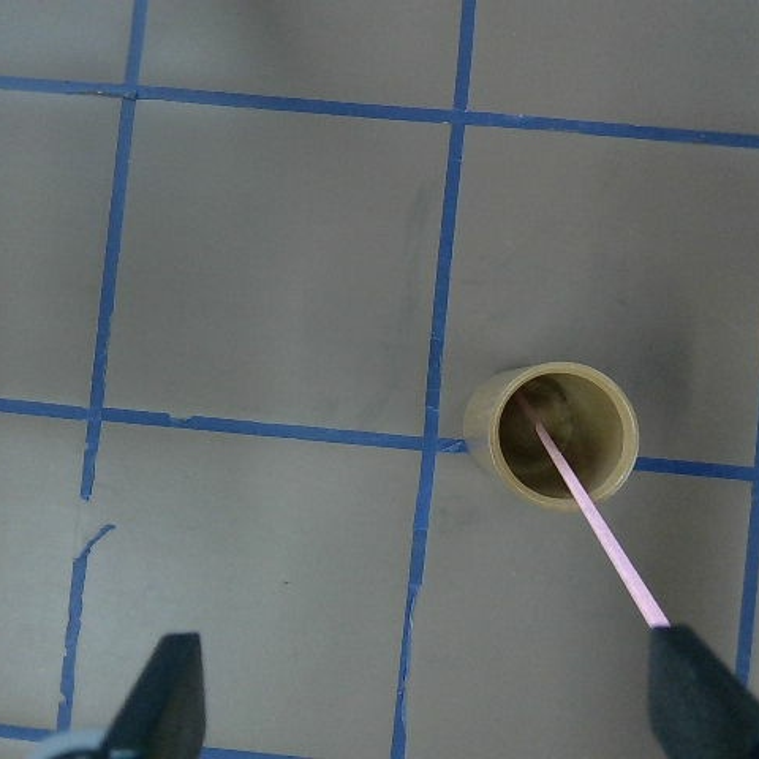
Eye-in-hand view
Along the approach axis only, how far from the fingertips to the pink chopstick located at column 601, row 530? Give it in cm. Just the number.
Answer:
21.4
For the pink chopstick located at column 601, row 530, what's the left/right correction for the gripper? Give it in cm. Just the number. Count left as positive.
Answer:
-10.8
